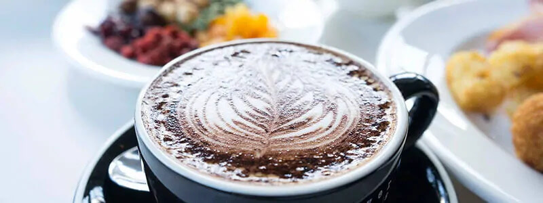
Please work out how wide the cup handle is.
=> About 1.4 cm.
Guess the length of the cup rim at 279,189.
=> About 9.1 cm.
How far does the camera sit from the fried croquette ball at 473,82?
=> About 40.7 cm.
